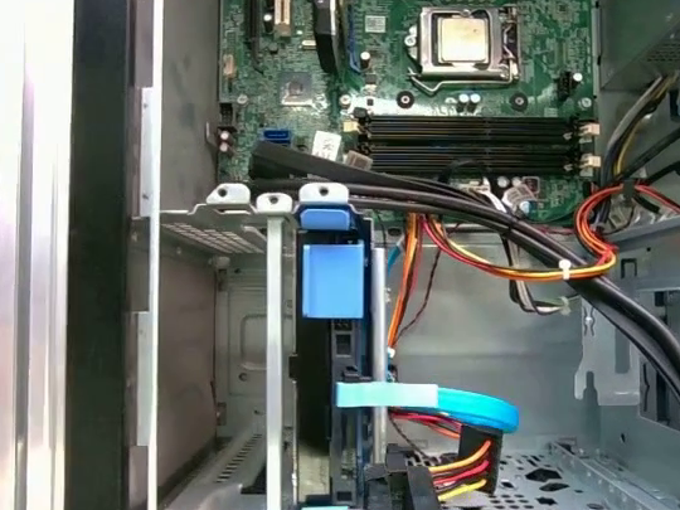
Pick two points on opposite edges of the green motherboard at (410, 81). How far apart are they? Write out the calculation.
Physical size: about 24.5 cm
Edges: (219, 81), (593, 81)
Apparent size = 593 - 219 = 374 px
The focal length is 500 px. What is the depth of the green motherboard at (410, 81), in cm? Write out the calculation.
Depth = focal length * physical size / apparent size = 500 * 24.5 / 374 = 32.8 cm
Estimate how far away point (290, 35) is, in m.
0.32
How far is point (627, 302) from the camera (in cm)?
22.7
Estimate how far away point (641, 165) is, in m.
0.31
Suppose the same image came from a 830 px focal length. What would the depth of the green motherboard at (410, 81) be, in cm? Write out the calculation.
Depth = focal length * physical size / apparent size = 830 * 24.5 / 374 = 54.4 cm
